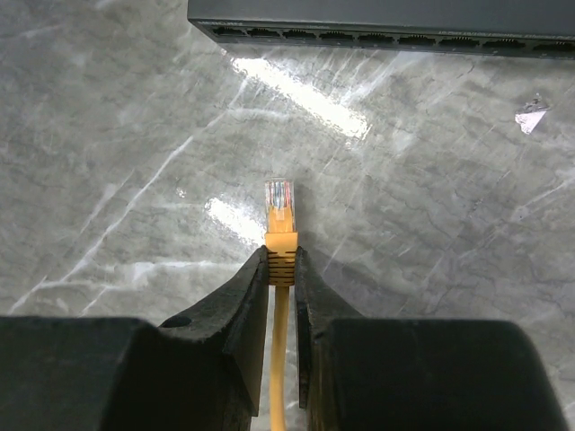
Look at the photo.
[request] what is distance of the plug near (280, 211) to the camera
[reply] Approximately 14.2 cm
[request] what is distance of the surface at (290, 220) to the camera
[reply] Approximately 14.2 cm
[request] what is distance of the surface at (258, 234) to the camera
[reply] Approximately 16.4 cm
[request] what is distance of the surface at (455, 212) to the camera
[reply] Approximately 14.4 cm
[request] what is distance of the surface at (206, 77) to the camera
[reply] Approximately 16.0 cm
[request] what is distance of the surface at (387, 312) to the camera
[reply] Approximately 15.5 cm
